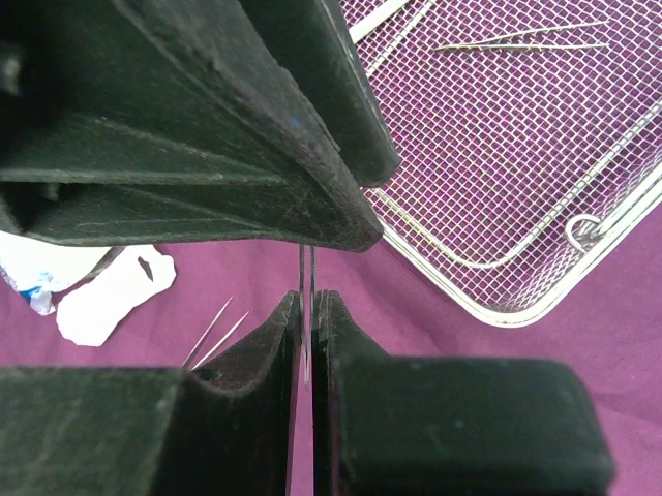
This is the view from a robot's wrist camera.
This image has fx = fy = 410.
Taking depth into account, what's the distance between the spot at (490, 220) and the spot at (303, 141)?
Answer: Approximately 21.4 centimeters
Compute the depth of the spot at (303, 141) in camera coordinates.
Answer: Approximately 7.1 centimeters
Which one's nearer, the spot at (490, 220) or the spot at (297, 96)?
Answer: The spot at (297, 96)
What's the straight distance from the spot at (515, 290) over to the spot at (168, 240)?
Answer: Approximately 22.0 centimeters
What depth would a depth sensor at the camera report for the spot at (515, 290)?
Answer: Approximately 25.1 centimeters
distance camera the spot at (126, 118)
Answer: Approximately 7.1 centimeters
